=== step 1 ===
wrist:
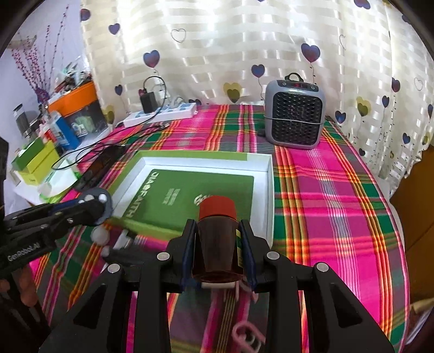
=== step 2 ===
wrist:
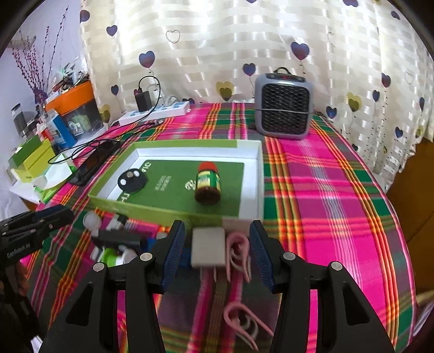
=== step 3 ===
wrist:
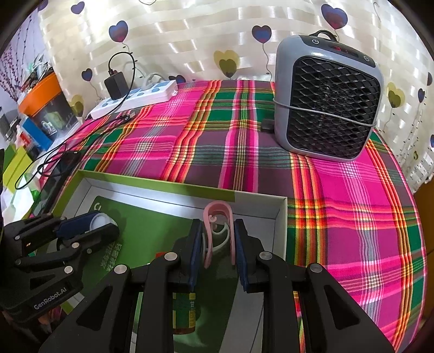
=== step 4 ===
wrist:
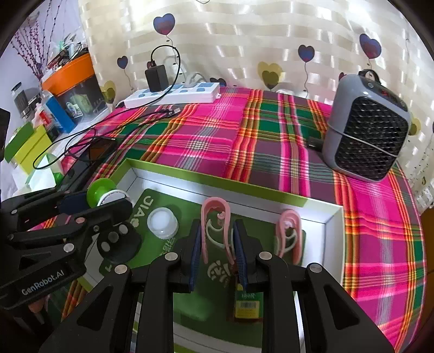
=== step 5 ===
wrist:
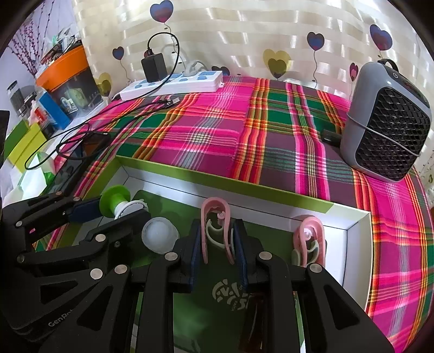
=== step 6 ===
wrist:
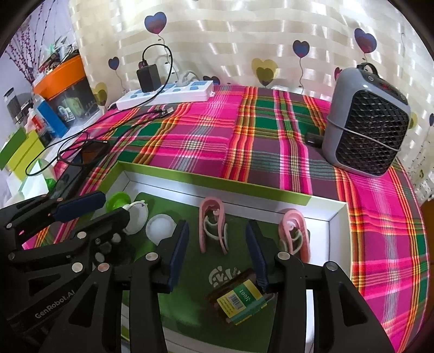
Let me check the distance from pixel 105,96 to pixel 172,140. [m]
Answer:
0.346m.
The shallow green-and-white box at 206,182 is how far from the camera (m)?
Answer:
0.146m.
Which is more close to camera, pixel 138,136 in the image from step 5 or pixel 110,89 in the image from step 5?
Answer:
Pixel 138,136 in the image from step 5.
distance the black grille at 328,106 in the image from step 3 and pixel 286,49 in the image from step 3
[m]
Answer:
0.063m.
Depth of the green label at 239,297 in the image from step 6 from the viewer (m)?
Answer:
0.083m.
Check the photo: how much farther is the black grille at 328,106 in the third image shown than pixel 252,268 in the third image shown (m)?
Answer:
0.042m.
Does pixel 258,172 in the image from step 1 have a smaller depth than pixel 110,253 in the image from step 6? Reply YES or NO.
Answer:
NO.
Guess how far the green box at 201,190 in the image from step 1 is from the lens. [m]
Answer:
0.249m.
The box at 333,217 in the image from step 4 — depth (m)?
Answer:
0.125m.
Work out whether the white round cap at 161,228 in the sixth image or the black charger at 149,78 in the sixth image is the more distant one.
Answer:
The black charger.
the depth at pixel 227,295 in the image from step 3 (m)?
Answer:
0.102m.
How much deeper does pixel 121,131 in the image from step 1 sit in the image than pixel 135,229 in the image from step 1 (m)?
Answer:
0.286m.
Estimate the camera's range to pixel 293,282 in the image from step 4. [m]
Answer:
0.063m.
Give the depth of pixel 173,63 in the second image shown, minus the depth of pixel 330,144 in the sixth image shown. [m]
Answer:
0.278m.
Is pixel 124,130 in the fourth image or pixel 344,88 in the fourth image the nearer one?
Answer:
Pixel 344,88 in the fourth image.
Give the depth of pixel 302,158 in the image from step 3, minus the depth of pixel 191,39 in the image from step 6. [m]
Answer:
-0.118m.
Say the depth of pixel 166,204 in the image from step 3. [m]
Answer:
0.154m.
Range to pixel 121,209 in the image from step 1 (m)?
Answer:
0.236m.
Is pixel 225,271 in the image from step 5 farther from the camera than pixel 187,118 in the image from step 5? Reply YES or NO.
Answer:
NO.
